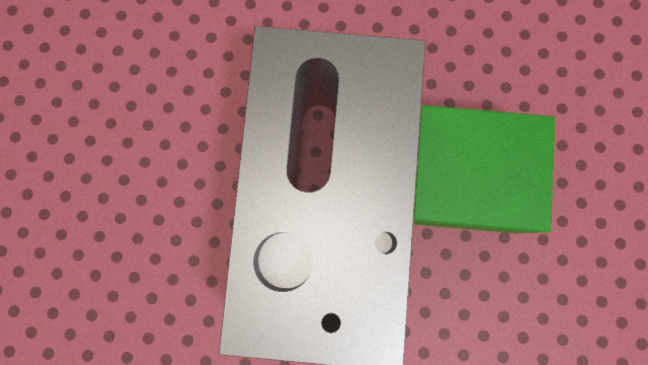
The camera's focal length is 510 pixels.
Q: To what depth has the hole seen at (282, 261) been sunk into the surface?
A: 1.7 cm
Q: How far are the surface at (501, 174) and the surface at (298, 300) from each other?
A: 11.5 cm
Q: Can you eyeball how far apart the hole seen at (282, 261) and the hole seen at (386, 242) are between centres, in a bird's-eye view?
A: 4.3 cm
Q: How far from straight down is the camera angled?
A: 6 deg
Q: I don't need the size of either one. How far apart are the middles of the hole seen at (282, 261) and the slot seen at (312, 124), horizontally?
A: 5.9 cm
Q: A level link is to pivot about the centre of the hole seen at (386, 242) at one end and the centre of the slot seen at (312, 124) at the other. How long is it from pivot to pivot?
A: 5.8 cm
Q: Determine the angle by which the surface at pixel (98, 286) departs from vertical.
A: 90 deg
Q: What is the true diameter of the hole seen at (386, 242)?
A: 0.9 cm
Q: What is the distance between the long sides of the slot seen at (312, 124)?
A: 1.9 cm
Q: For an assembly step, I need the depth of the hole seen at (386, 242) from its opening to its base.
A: 1.7 cm
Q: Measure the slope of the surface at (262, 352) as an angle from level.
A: 1 deg
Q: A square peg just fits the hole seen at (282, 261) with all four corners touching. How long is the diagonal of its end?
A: 2.5 cm
